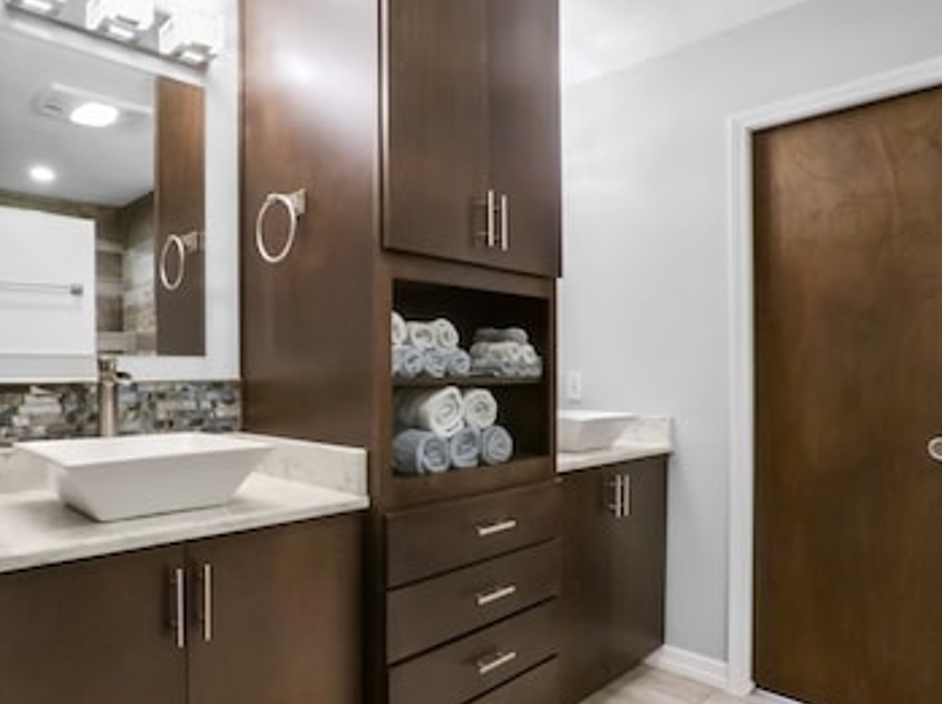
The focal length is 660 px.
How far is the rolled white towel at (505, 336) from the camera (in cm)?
200.8
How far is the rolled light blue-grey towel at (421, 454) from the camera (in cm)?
162.0
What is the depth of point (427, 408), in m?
1.740
